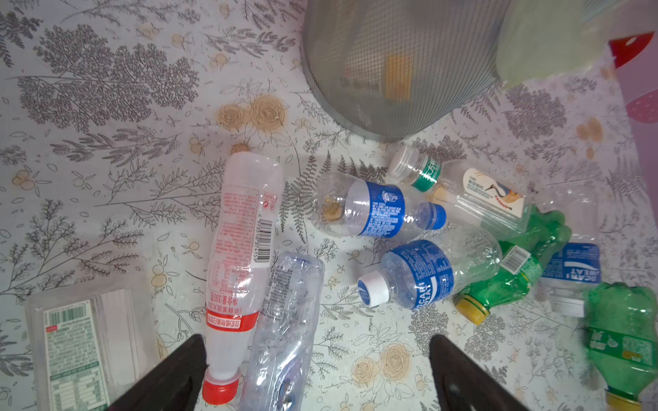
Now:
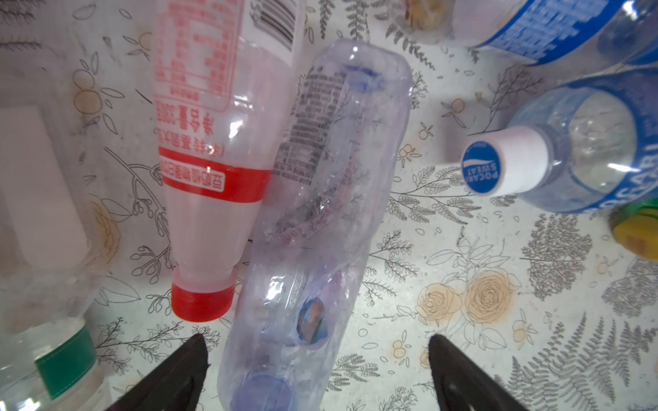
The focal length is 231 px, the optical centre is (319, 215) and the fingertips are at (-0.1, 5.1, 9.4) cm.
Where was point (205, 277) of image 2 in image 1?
[224, 375]
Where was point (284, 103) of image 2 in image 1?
[266, 280]
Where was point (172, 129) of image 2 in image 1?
[218, 304]
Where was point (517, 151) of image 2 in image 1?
[373, 287]
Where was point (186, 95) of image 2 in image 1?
[226, 291]
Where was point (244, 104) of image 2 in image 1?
[249, 290]
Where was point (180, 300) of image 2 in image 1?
[208, 390]
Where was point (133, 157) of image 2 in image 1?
[180, 307]
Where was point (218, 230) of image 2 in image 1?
[234, 347]
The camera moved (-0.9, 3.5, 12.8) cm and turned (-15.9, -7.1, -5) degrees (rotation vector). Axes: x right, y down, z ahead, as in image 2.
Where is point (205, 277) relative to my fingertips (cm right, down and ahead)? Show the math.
In image 1: (224, 375)
Lens distortion: small
Without the rotation = (224, 375) rotated by (15.9, 7.1, 5) degrees = (257, 284)
Parallax in x = 257 - 205 = 52 px
Pixels from centre = 257 - 319 = -62 px
Depth = (focal length × move right - pixels from centre × move ahead) / parallax = (231 × (-0.9) - (-62) × 12.8) / 52 = (-207.9 - (-793.6)) / 52 = 585.7 / 52 = 11.3 cm
Right of the camera ≈ -5.6 cm
Down from the camera ≈ 2.8 cm
Offset = (right, down, depth) - fingertips = (-5.6, 2.8, 11.3) - (-0.1, 5.1, 9.4) = (-5.5, -2.3, 1.9) cm
Between the fingers? no
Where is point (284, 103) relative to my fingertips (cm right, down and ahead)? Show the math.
In image 1: (266, 280)
Lens distortion: small, but non-square pixels can throw off triangulation
Estimated depth ≈ 9.2 cm
Right of the camera ≈ -1.4 cm
Down from the camera ≈ -4.2 cm
Offset = (right, down, depth) - fingertips = (-1.4, -4.2, 9.2) - (-0.1, 5.1, 9.4) = (-1.3, -9.3, -0.2) cm
Between the fingers? no
